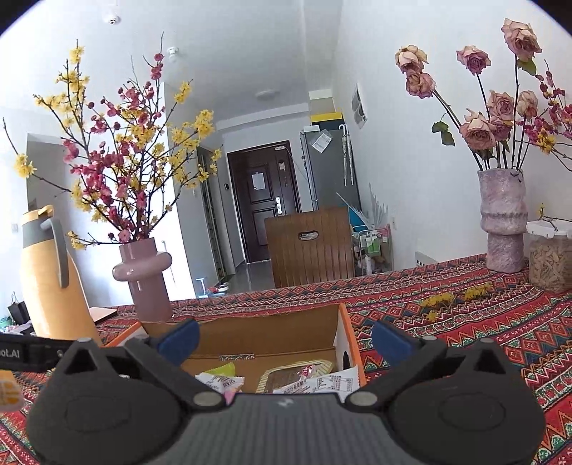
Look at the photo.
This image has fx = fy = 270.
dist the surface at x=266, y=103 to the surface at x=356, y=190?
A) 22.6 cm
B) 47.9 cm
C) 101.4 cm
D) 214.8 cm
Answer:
D
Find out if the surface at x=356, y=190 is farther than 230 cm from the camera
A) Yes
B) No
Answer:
A
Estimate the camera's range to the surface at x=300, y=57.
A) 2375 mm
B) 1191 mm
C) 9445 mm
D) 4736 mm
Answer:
A
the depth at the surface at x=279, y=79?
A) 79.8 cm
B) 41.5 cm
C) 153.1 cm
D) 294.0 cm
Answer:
D
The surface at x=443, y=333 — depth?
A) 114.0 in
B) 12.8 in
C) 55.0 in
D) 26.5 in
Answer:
B
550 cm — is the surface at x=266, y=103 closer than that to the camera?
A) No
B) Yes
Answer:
B
